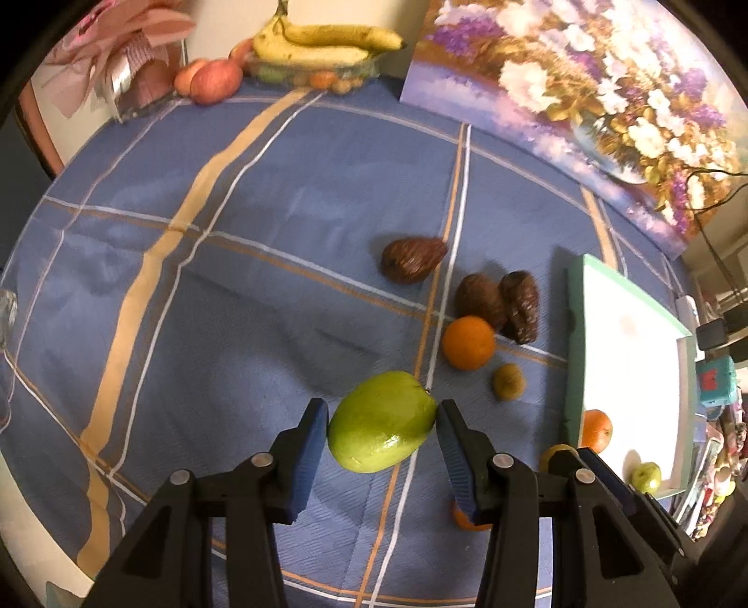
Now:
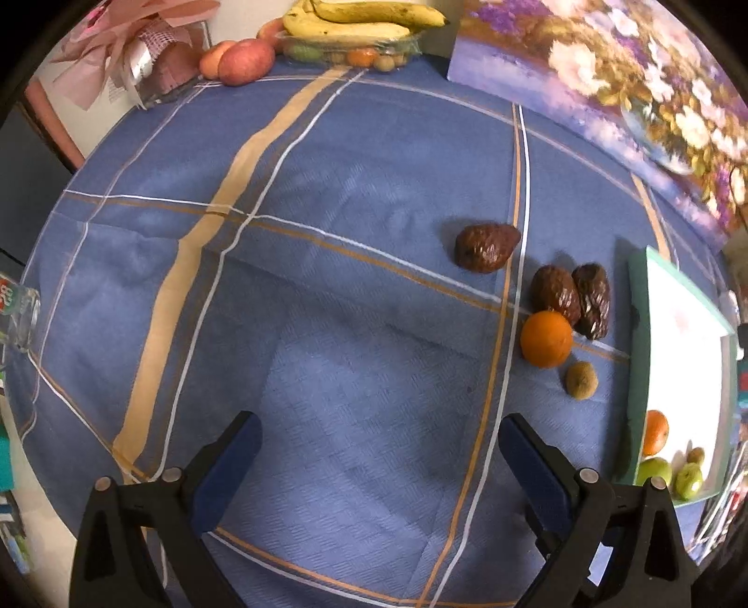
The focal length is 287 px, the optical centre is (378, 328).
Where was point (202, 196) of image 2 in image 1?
[165, 212]
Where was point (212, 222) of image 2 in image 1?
[173, 238]
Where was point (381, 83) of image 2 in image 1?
[335, 106]
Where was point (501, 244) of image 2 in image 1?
[424, 256]
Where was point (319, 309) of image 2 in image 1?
[258, 316]
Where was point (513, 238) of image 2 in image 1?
[438, 250]
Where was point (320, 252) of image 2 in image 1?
[262, 266]
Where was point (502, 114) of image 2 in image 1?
[448, 134]
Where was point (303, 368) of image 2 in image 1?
[243, 368]
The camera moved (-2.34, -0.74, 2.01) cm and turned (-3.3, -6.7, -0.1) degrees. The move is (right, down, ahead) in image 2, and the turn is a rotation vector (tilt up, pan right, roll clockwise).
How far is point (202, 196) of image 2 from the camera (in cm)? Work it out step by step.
Match in image 1: (165, 212)
Lens distortion: too large to triangulate
Estimated depth: about 18.8 cm
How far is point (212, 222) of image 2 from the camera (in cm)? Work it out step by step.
Match in image 1: (173, 238)
Lens distortion: too large to triangulate
Estimated depth: about 18.1 cm
